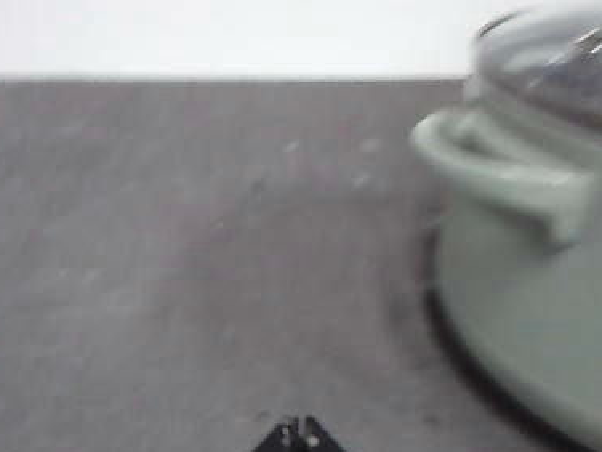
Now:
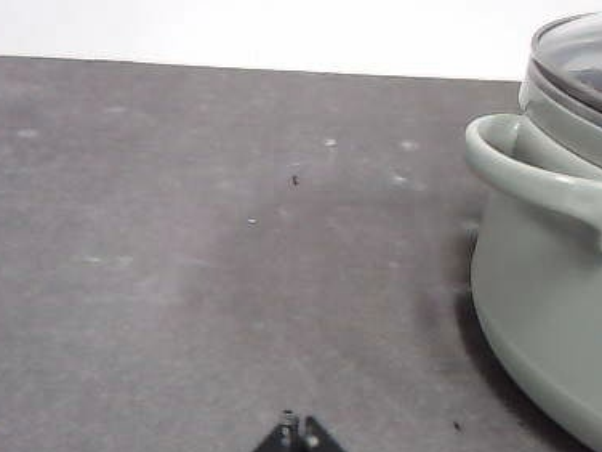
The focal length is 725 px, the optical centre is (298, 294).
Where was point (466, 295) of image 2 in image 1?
[433, 290]
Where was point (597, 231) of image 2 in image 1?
[549, 222]
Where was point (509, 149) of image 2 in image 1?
[459, 146]
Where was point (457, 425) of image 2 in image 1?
[431, 419]
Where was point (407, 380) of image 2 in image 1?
[378, 377]
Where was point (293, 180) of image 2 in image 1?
[257, 186]
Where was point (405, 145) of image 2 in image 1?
[366, 146]
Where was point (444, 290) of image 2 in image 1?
[411, 287]
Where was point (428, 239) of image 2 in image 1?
[392, 238]
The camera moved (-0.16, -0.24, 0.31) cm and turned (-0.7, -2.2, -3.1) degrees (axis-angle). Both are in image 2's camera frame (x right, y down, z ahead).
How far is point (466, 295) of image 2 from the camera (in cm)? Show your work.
In image 1: (433, 290)
Lens distortion: small
Without the rotation = (433, 290) rotated by (0.7, 2.2, 3.1) degrees = (462, 289)
Parallax in y = 289 - 295 = -6 px, too small to triangulate
Estimated depth ~ 40.1 cm
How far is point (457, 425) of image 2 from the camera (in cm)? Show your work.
In image 1: (431, 419)
Lens distortion: small
Without the rotation = (431, 419) rotated by (0.7, 2.2, 3.1) degrees = (453, 419)
Parallax in y = 419 - 425 = -6 px, too small to triangulate
Estimated depth ~ 31.1 cm
